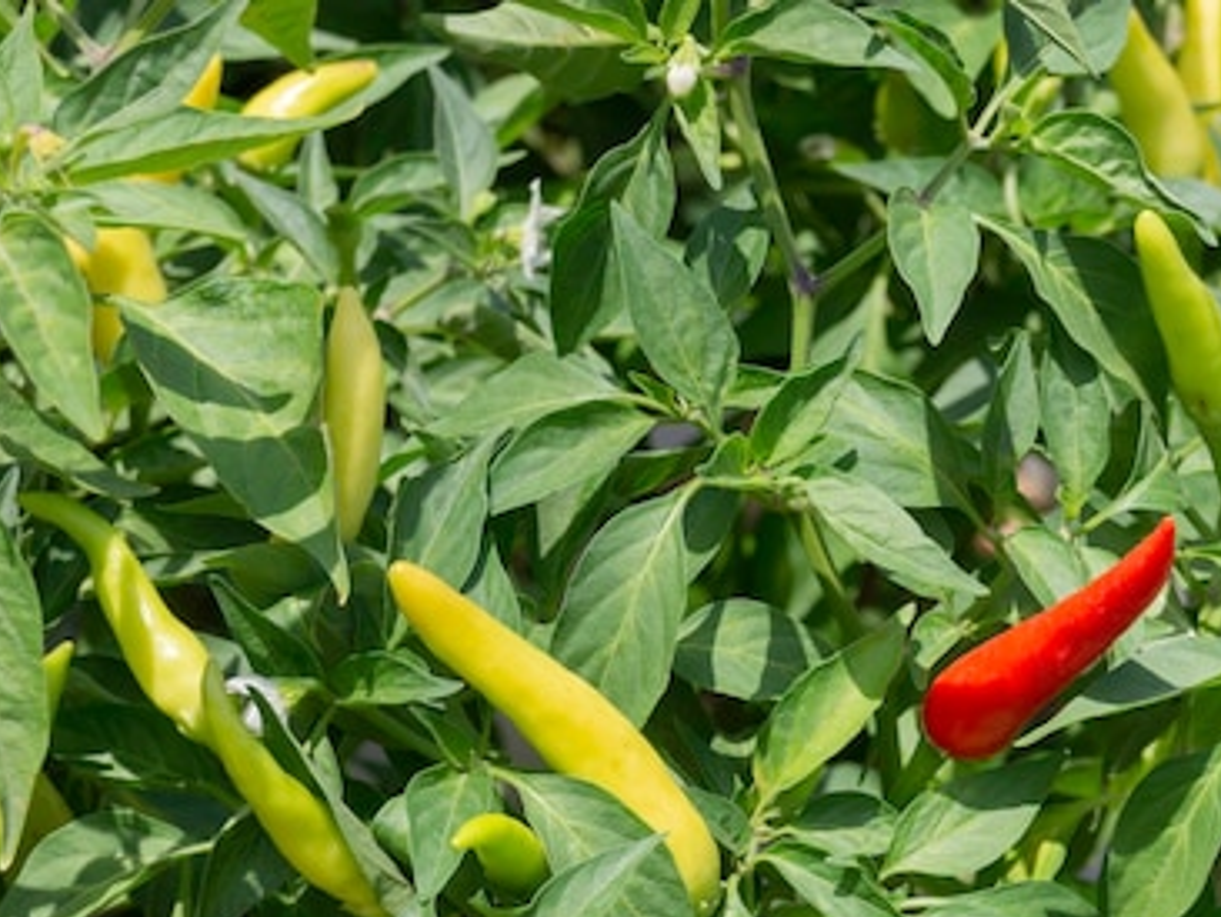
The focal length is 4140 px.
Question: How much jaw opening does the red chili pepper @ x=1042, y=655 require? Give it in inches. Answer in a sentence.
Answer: The real width of the red chili pepper @ x=1042, y=655 is roughly 0.6 inches.

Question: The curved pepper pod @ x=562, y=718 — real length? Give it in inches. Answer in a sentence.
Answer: The true length of the curved pepper pod @ x=562, y=718, not its pixel size, is 3.1 inches.

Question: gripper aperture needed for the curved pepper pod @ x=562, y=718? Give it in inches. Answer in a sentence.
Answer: For the curved pepper pod @ x=562, y=718, the width is 0.6 inches.

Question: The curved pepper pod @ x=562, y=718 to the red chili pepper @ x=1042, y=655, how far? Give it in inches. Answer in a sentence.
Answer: Measured in 3D, the distance from the curved pepper pod @ x=562, y=718 to the red chili pepper @ x=1042, y=655 is 3.4 inches.

